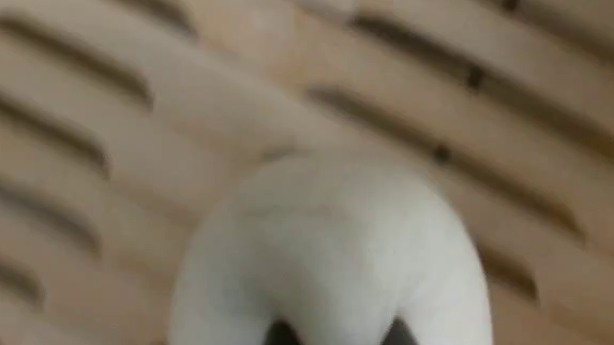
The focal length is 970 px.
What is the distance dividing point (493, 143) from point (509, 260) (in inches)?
0.89

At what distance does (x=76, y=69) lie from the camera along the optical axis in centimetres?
16.7

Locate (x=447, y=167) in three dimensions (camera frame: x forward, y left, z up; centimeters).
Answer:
(17.2, -2.5, 0.1)

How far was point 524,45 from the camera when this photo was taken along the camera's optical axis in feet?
0.55

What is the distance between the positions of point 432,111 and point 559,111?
2.2 centimetres

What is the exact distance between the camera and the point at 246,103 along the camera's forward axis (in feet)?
0.55

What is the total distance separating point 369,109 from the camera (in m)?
0.17

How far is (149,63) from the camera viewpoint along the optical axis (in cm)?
16.5

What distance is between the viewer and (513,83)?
16.9 centimetres

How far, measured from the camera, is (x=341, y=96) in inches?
6.64

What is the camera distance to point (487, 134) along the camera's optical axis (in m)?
0.17

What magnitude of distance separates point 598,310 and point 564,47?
0.157 ft

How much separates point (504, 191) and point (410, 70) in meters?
0.03

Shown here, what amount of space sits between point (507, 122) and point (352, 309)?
0.241 ft

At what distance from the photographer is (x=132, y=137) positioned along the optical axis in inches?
6.60

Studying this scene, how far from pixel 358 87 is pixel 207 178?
31mm

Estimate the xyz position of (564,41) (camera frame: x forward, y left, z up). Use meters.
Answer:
(0.168, -0.044, 0.023)

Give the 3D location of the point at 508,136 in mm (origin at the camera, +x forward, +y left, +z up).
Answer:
(170, -35, 6)
